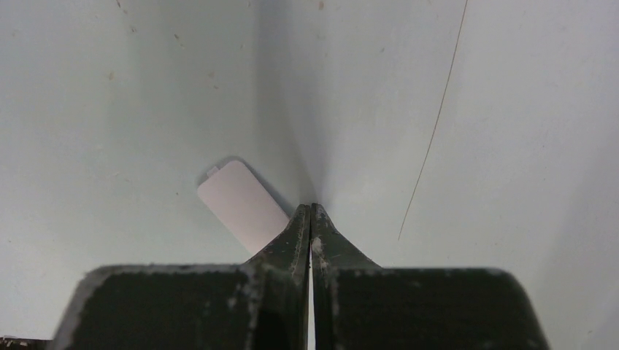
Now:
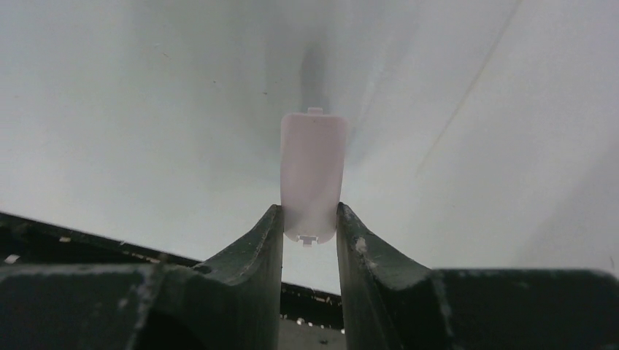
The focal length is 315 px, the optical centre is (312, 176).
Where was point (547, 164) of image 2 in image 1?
[538, 199]
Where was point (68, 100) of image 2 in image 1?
[53, 235]
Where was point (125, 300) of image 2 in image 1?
on the gripper
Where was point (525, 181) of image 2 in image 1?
[519, 221]
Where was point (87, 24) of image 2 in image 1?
[54, 170]
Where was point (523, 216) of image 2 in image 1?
[528, 255]
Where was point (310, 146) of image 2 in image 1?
hidden
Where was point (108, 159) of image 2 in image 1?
hidden
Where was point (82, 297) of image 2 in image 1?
on the gripper
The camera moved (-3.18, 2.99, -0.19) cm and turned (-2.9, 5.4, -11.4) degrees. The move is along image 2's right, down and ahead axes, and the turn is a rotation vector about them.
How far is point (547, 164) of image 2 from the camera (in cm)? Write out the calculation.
Match in image 1: (538, 199)
Lens distortion: small
Corrected for the turn = (538, 199) rotated by (2.9, -5.4, 11.4) degrees = (488, 221)
Shift in x = 488 − 547 = -59 px
Pixels from centre = 488 − 312 = 176 px
Depth = (focal length × move right − pixels from centre × move ahead) / shift = (315 × (-3.18) − 176 × (-0.19)) / (-59) = (-1001.7 − (-33.44)) / (-59) = -968.26 / (-59) = 16.4 cm
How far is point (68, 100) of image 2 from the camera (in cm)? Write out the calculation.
Match in image 1: (53, 235)
Lens distortion: small
Corrected for the turn = (53, 235) rotated by (2.9, -5.4, 11.4) degrees = (-5, 164)
Shift in x = -5 − 68 = -73 px
Pixels from centre = -5 − 312 = -317 px
Depth = (focal length × move right − pixels from centre × move ahead) / shift = (315 × (-3.18) − (-317) × (-0.19)) / (-73) = (-1001.7 − 60.23) / (-73) = -1061.93 / (-73) = 14.5 cm
